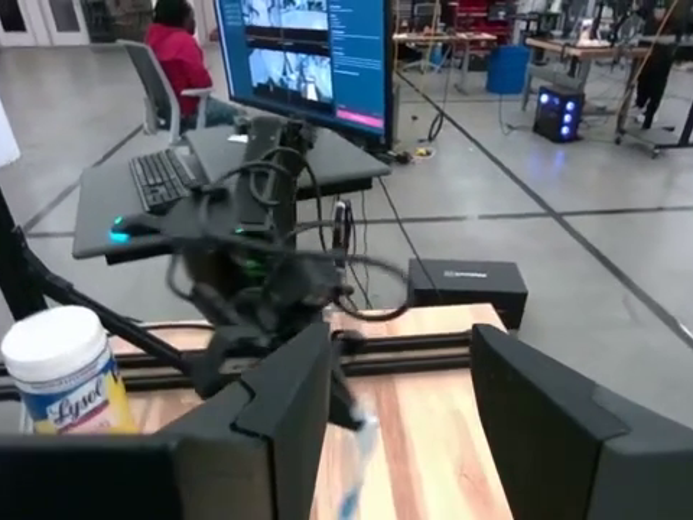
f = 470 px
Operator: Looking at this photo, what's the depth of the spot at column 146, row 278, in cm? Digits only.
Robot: 255.3
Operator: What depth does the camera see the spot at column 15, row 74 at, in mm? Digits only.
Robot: 5364
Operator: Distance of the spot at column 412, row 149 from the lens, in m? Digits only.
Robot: 4.470
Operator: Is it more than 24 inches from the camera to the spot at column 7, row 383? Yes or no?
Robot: yes
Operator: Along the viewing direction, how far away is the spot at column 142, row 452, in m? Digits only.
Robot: 0.036
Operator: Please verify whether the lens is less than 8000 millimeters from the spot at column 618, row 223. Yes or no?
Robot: yes
